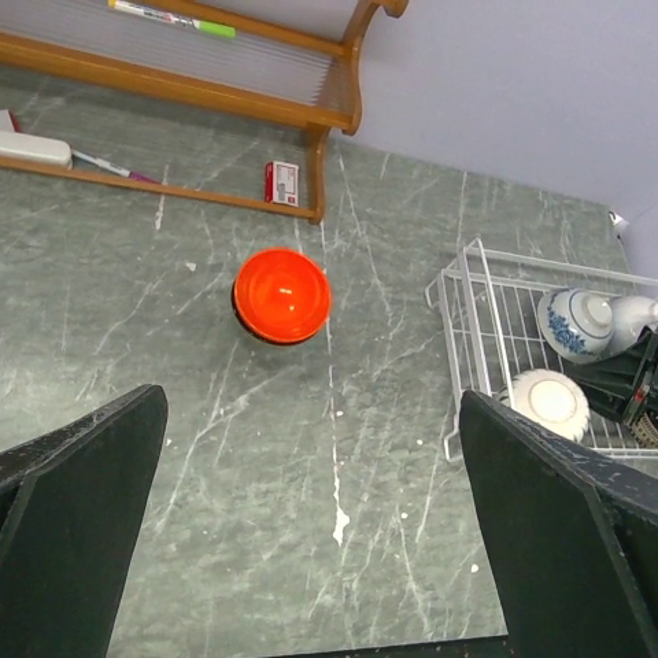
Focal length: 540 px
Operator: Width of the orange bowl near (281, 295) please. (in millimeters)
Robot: My estimate is 112 millimeters.
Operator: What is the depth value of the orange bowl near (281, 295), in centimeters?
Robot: 63.5 centimeters or so.
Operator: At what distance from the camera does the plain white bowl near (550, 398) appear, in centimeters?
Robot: Roughly 65.6 centimeters from the viewpoint.
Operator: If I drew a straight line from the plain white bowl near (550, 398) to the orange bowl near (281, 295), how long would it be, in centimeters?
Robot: Around 35.1 centimeters.
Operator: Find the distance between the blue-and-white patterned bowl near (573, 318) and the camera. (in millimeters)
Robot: Somewhere near 742 millimeters.
